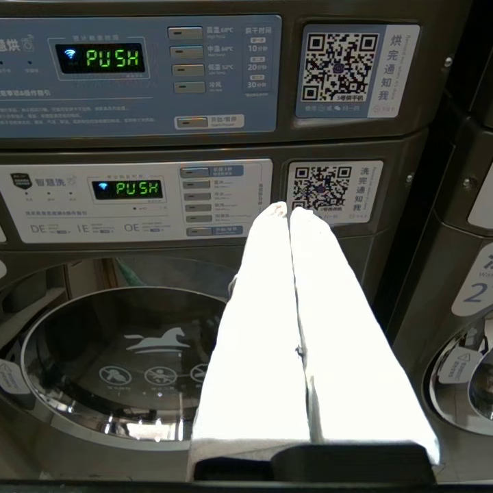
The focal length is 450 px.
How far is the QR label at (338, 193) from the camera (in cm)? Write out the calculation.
Real size ≈ 10.2 cm
Edge pixels: (286, 194), (376, 193)
Size in pixels = sqrt((376 - 286)^2 + (194 - 193)^2) = 90 px
Depth = focal length * real size / size in pixels = 450 * 10.2 / 90 = 51.0 cm
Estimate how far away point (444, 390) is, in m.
0.816
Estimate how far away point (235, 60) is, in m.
0.385
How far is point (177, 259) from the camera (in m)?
0.560
